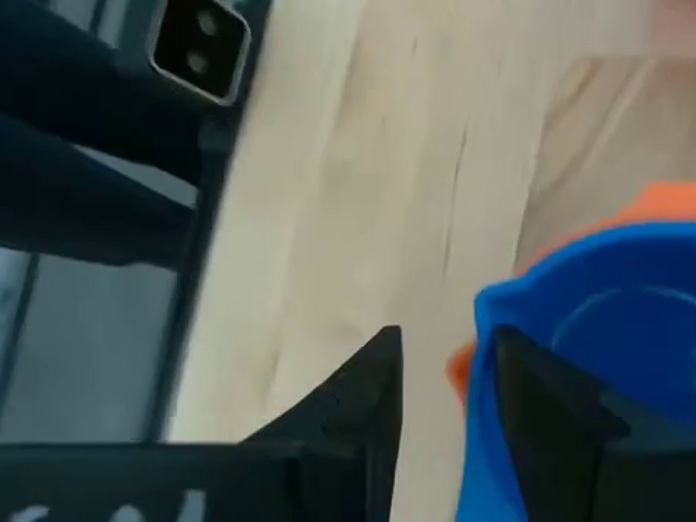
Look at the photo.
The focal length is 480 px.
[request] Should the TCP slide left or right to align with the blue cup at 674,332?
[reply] right
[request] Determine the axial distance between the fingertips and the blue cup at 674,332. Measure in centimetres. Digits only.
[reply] 1.5
